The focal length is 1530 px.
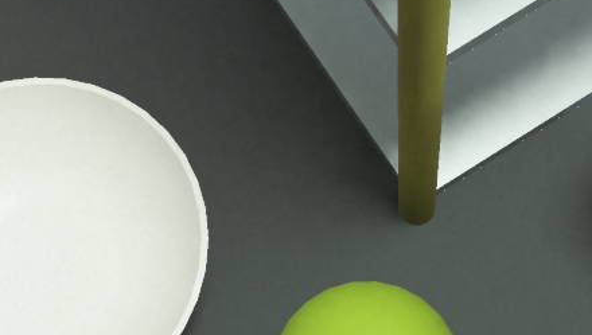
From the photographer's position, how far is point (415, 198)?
67.5cm

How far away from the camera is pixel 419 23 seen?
1.614ft

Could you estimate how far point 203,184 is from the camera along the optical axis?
0.728 m

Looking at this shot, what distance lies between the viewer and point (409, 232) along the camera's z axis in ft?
2.344

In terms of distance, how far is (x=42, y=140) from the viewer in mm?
722

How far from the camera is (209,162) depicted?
0.732 meters

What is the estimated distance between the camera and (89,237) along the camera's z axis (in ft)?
2.361
